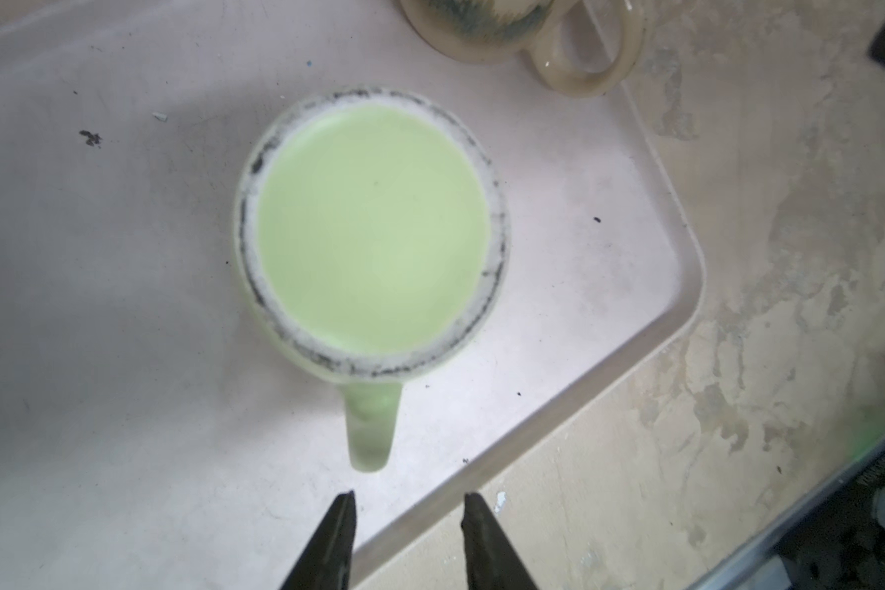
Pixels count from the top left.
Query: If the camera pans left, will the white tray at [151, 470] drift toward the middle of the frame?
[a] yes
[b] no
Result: [a]
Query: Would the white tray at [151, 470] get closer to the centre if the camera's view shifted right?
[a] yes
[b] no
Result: [b]
